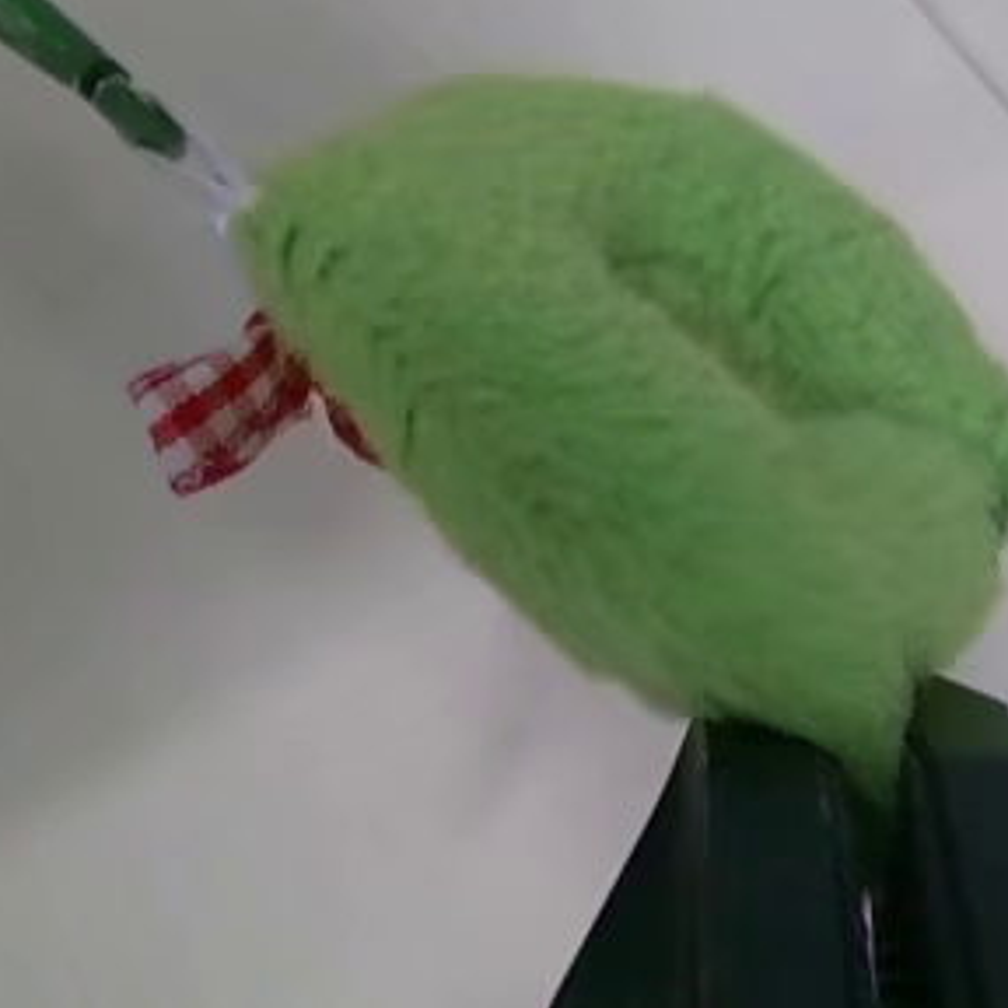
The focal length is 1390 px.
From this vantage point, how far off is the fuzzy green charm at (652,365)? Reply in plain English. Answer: From the viewpoint of this photo, the fuzzy green charm at (652,365) is 86 millimetres away.
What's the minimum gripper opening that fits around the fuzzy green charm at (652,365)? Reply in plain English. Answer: To fit around the fuzzy green charm at (652,365), the fingers should spread 55 millimetres.
